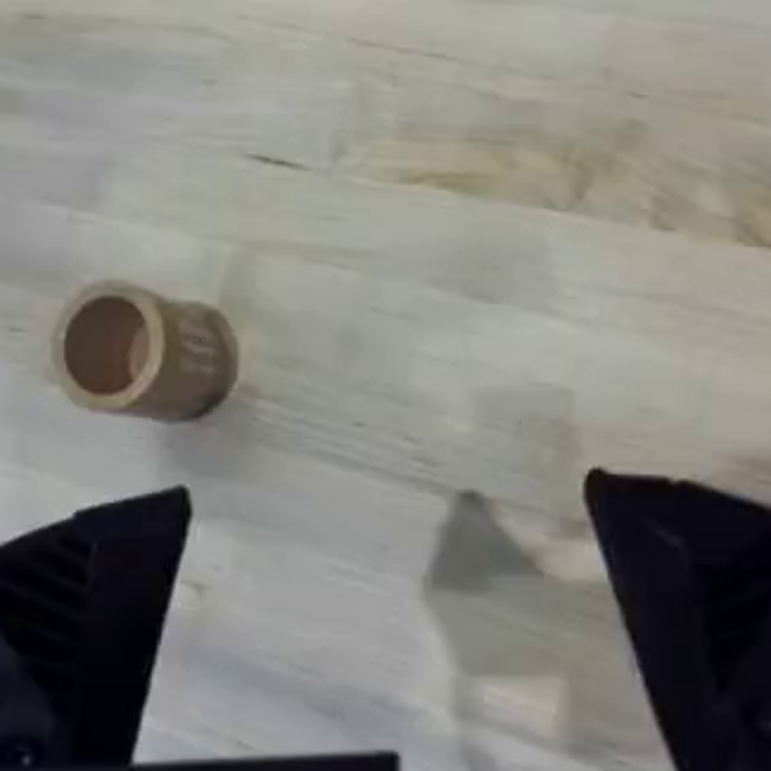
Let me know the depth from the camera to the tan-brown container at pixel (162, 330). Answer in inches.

About 14.6in

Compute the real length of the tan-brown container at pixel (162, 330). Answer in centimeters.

About 8.4cm

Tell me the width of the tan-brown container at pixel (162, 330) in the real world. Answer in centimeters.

About 5.1cm

